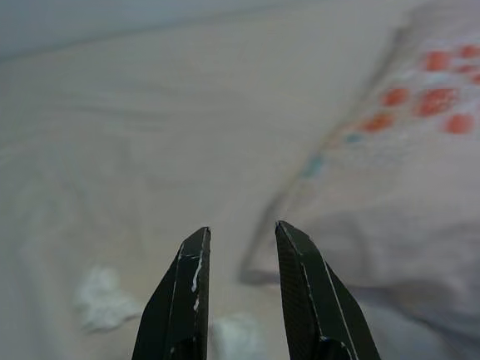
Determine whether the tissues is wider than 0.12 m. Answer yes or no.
No
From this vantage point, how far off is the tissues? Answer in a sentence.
It's 0.355 m away.
